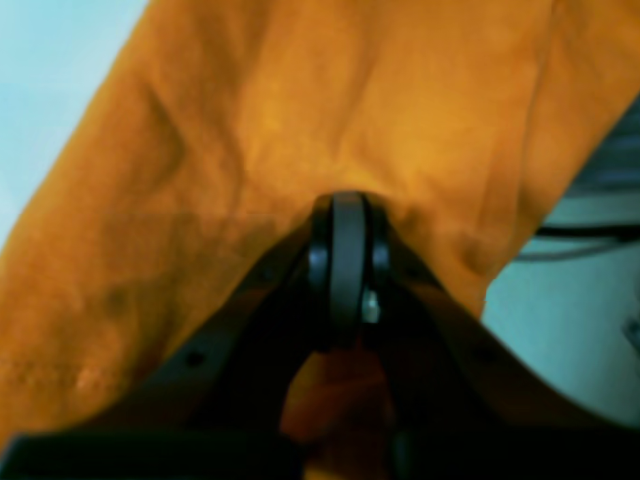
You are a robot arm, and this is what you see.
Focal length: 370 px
### Tell me how far into the scene the spot at (241, 323) sits, measured from the camera. (in millimetres) Number only.
73

### What's the extra depth of the spot at (353, 265) beyond the spot at (506, 382) (millimetres)? Number only.
40

### Answer this for the image: the spot at (343, 302) closer to the camera than the spot at (209, 332)? (yes/no)
No.

### Please report the distance between the lens and the spot at (190, 376). (in millimetres) Number only.
61

### What is the depth value of the spot at (514, 380) (millimetres)? Number only.
57

